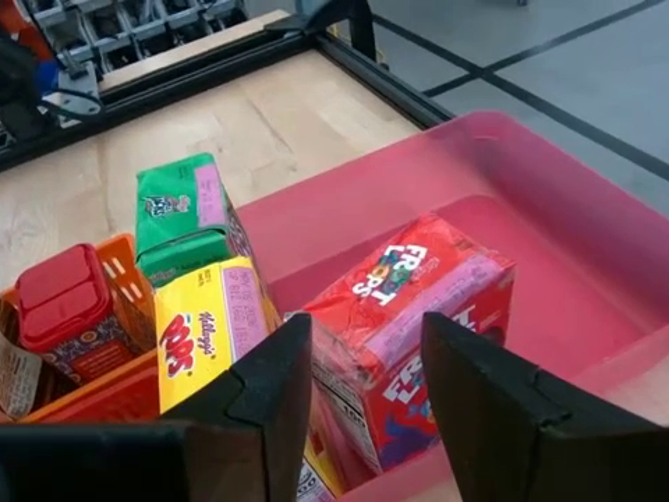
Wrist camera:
- In an unaltered print of this photo, which half, right or left, should you tell a friend to check for the part of the pink tray near (623, 280)?
= right
- In photo terms, if a rope tied to the green box near (190, 234) is pulled leftwards, does the green box near (190, 234) move away from the centre or toward the centre?
= away from the centre
